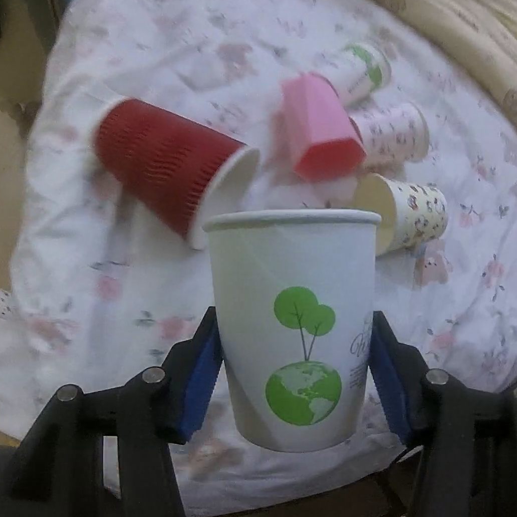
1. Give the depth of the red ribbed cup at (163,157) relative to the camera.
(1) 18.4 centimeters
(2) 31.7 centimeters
(1)
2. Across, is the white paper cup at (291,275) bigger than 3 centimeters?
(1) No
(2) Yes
(2)
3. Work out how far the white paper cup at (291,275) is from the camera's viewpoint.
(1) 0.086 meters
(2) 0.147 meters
(1)
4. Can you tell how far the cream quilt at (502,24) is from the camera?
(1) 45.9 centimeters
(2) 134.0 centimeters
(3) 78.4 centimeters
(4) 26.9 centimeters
(1)
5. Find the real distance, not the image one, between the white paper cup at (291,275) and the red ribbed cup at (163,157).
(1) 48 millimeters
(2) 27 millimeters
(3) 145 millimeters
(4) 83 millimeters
(3)
